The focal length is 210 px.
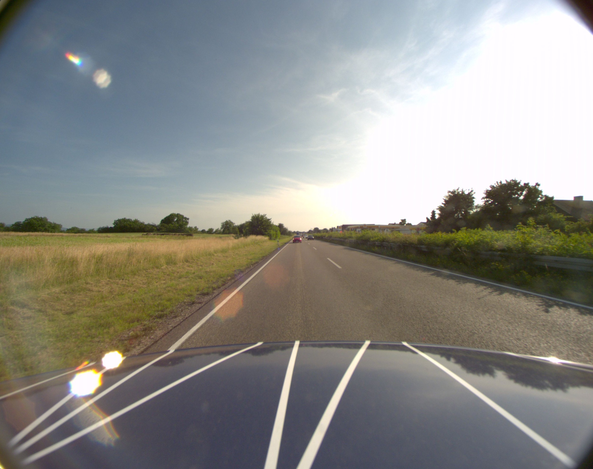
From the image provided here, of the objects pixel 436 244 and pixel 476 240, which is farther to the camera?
pixel 436 244

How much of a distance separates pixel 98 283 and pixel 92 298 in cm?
120

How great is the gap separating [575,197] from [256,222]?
66.7 m

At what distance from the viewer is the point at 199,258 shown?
14078mm

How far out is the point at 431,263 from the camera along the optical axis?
956 centimetres

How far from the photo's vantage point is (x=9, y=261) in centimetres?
812

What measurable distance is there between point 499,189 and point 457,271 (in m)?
27.6

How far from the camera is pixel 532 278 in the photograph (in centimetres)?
598

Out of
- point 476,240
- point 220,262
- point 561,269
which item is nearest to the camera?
point 561,269

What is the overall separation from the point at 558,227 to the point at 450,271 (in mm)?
23535

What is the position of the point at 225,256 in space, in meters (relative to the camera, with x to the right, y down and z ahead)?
(-6.16, 1.64, 17.78)

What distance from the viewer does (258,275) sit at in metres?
8.91

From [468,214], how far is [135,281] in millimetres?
41851

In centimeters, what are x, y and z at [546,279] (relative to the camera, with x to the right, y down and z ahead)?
(673, 114, 563)

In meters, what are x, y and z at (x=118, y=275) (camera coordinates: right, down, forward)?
(-6.80, 1.46, 7.91)

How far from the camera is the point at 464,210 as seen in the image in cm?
3276

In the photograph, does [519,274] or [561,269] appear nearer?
[561,269]

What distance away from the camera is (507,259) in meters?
6.51

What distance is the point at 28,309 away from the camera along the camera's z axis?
496 cm

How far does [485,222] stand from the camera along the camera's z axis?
28.4m

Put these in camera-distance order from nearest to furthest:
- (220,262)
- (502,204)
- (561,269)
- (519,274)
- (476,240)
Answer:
1. (561,269)
2. (519,274)
3. (476,240)
4. (220,262)
5. (502,204)

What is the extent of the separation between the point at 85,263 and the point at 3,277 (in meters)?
2.91

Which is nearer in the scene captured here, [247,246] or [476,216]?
[247,246]
